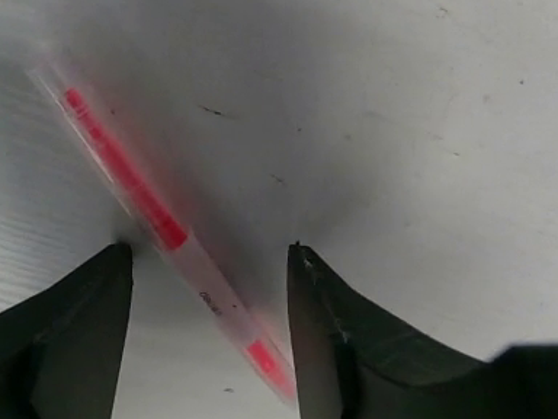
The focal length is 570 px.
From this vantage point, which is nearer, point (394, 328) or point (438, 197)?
point (394, 328)

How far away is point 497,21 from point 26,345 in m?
0.102

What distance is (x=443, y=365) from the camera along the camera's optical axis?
0.244 ft

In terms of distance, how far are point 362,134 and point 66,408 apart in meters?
0.082

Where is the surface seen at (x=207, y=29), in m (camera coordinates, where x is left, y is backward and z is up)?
(0.014, -0.106, 0.034)

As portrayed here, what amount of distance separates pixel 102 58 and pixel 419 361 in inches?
3.06

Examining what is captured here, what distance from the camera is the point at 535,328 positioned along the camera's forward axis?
7.72 inches

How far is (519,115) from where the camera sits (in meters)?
0.131

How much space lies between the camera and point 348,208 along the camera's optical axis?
145 millimetres

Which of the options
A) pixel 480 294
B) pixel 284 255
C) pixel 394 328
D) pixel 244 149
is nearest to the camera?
pixel 394 328

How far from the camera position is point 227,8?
4.07 inches

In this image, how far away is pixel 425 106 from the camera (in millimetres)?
126

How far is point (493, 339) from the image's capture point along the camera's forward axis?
19.9 cm

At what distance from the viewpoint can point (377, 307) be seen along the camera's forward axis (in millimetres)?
101

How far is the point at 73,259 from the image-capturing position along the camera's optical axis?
146mm

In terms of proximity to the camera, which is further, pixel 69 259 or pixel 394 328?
pixel 69 259

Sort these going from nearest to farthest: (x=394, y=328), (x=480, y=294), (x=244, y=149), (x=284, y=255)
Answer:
(x=394, y=328)
(x=244, y=149)
(x=284, y=255)
(x=480, y=294)

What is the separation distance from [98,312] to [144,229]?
0.033 meters

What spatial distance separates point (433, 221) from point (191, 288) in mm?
68

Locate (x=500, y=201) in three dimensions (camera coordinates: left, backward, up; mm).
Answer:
(-56, -150, 2)

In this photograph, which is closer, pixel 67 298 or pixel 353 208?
pixel 67 298

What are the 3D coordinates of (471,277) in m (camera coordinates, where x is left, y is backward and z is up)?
(-0.056, -0.172, -0.020)
